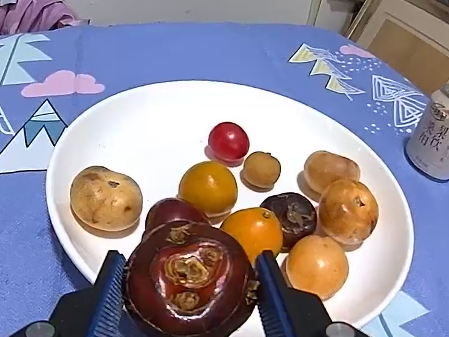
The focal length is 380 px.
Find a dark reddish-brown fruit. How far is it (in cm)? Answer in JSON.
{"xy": [189, 294], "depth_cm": 9.9}
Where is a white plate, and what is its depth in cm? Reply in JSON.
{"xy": [148, 133], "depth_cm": 31.0}
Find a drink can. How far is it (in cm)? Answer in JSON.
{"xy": [448, 127], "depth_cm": 30.5}
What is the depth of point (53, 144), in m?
0.303
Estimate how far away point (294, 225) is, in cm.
23.0
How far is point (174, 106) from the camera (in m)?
0.330
